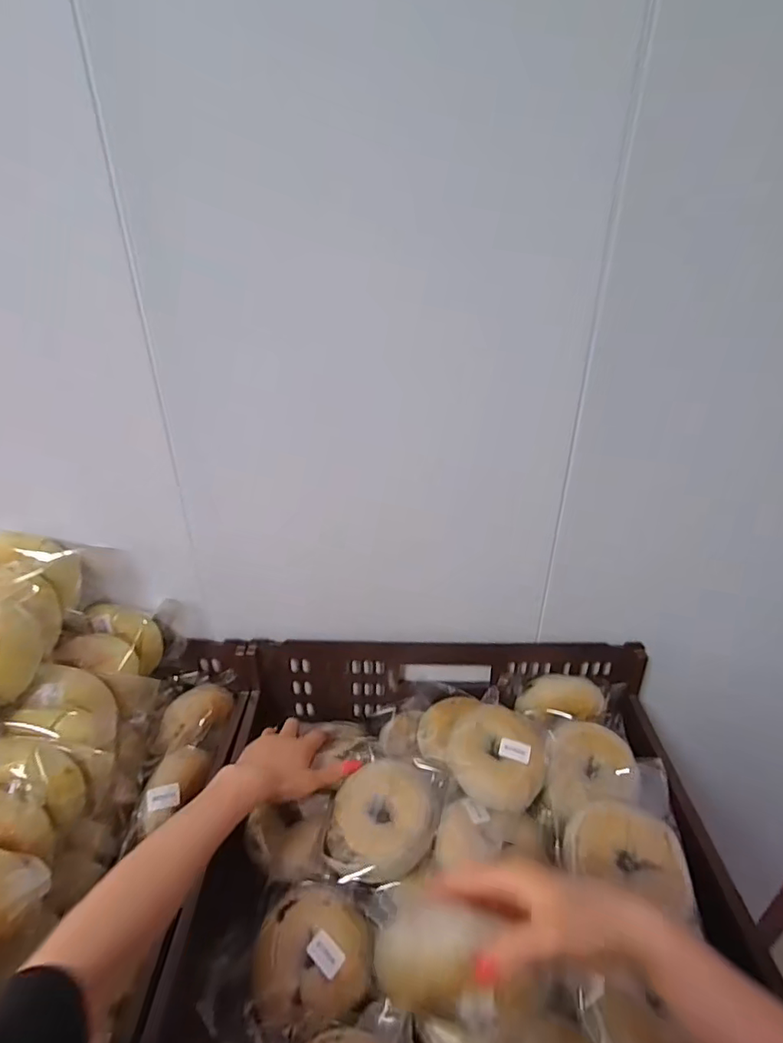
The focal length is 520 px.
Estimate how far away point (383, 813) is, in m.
0.50
